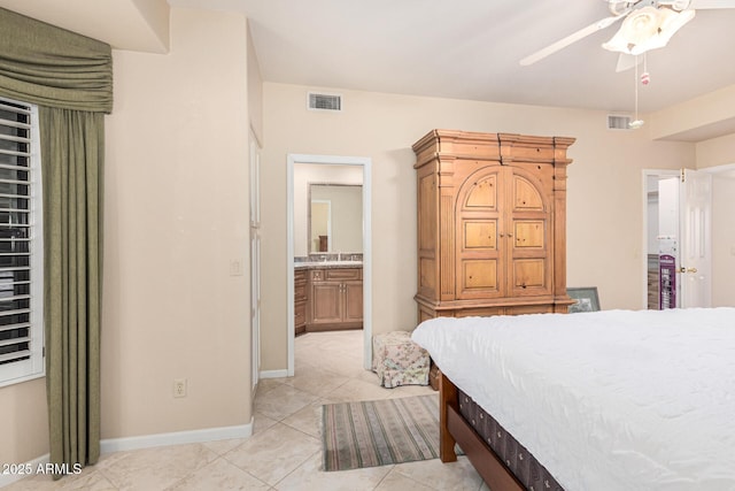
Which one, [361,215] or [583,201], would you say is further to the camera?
[361,215]

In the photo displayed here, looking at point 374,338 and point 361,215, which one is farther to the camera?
point 361,215

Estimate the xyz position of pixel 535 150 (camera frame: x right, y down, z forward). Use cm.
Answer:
(158, -89, 345)

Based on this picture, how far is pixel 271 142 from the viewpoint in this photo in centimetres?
351

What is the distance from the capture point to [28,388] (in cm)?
209

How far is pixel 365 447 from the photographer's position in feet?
7.64

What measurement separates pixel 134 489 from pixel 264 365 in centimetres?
158

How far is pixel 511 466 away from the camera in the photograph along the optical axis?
4.91ft

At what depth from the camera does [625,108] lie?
4.22 m

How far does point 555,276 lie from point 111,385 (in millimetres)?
3671

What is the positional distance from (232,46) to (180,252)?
140cm

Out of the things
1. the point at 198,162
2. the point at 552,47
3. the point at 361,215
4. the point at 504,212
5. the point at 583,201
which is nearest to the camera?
the point at 552,47

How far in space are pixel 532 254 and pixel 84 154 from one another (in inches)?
140

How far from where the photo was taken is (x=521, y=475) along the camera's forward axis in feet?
4.69

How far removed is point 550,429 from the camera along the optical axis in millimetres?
1144

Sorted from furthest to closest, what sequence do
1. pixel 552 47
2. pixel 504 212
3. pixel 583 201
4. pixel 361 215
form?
pixel 361 215 > pixel 583 201 > pixel 504 212 > pixel 552 47

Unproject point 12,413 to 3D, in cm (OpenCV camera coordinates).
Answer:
(-196, 93, 203)

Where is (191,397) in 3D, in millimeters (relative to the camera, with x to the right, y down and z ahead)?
(-1154, 992, 2406)

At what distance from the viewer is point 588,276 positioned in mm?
4270

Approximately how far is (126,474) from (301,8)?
9.83 ft

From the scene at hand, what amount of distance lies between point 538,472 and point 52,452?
2.52 meters

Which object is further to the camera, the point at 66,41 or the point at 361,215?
the point at 361,215

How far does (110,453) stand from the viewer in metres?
2.28
